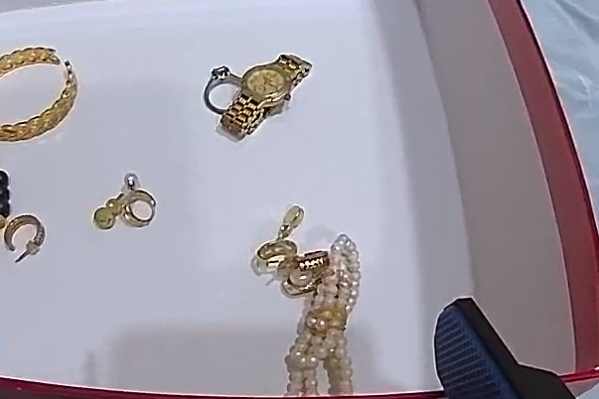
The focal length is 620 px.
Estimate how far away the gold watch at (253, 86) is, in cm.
28.8
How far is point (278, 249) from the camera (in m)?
0.23
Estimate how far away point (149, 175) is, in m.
0.26
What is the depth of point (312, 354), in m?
0.20
